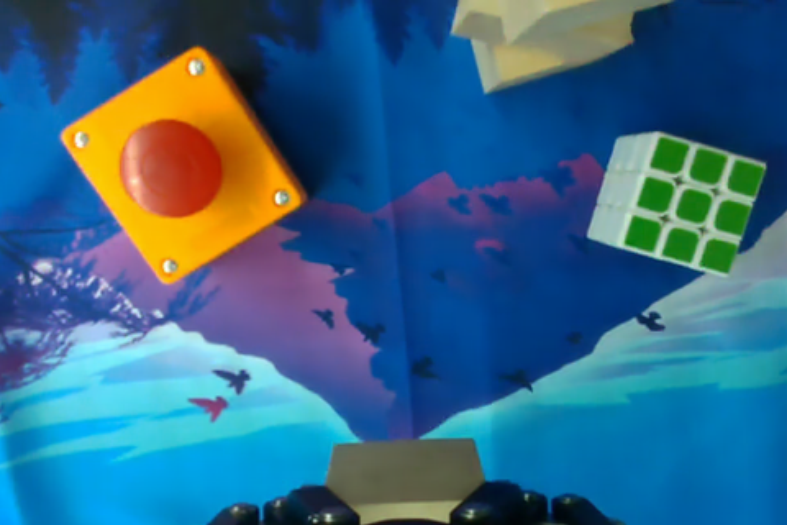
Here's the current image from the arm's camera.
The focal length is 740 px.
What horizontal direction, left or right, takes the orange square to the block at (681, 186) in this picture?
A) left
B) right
B
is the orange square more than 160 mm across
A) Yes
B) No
B
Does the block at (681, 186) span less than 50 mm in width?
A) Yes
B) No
B
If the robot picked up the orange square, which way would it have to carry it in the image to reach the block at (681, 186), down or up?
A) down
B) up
A
